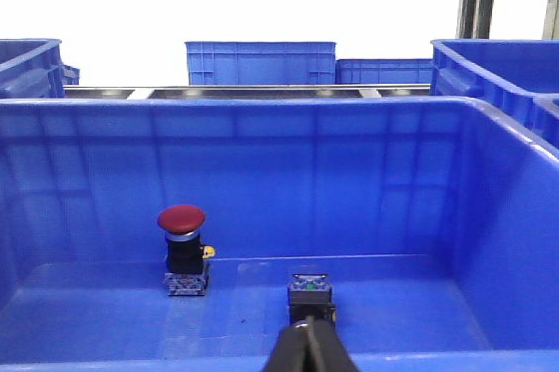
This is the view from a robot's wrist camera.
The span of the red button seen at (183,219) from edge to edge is 4 cm.
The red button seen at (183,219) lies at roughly 40 cm from the camera.
